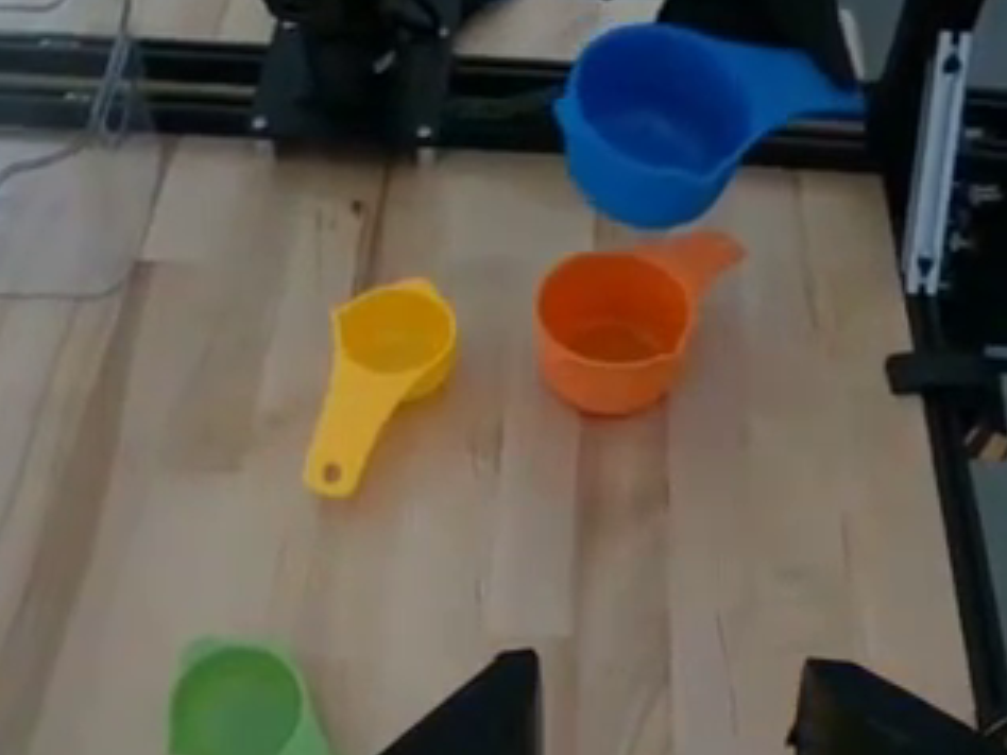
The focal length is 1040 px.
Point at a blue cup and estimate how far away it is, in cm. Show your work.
Position in the image: (680, 93)
Edge pixels: (571, 177), (769, 49)
Size in pixels = sqrt((769 - 571)**2 + (177 - 49)**2) = 236 px
True size ~ 10.7 cm
Depth = focal length * true size / size in pixels = 1040 * 10.7 / 236 = 47.2 cm
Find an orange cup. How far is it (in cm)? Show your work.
Position in the image: (623, 297)
Edge pixels: (555, 271), (688, 341)
Size in pixels = sqrt((688 - 555)**2 + (341 - 271)**2) = 150 px
True size ~ 8.5 cm
Depth = focal length * true size / size in pixels = 1040 * 8.5 / 150 = 58.9 cm
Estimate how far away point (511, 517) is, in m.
0.55
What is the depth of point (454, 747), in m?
0.08
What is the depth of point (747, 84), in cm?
44.3
